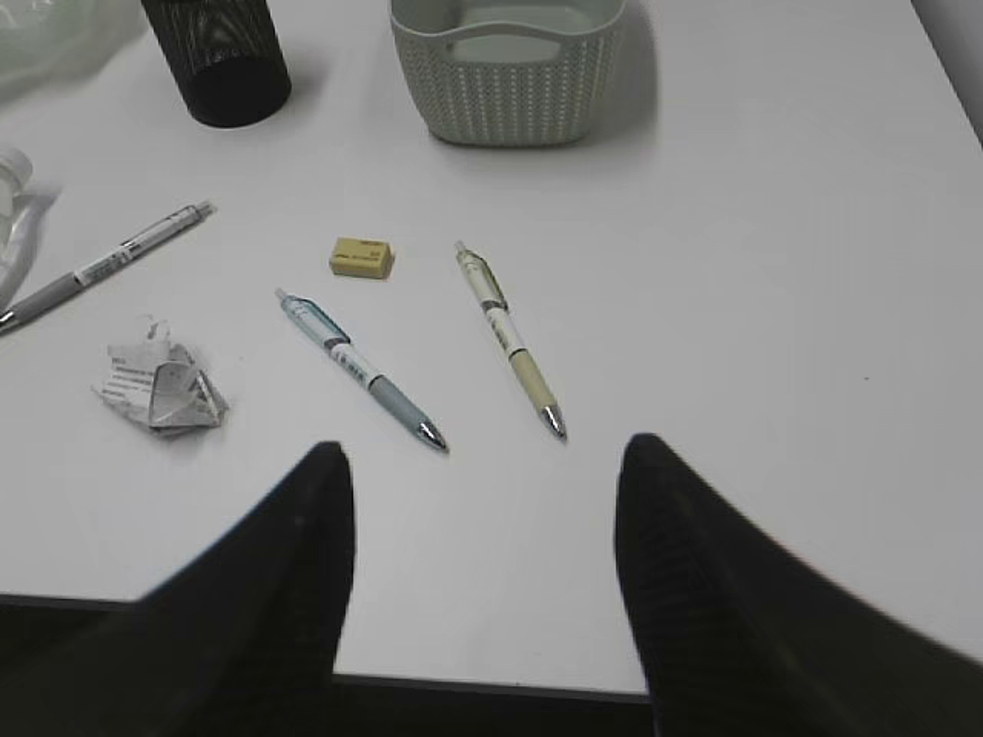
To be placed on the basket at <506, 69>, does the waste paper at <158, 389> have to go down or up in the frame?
up
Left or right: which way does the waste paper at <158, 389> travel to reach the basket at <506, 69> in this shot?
right
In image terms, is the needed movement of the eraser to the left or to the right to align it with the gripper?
right
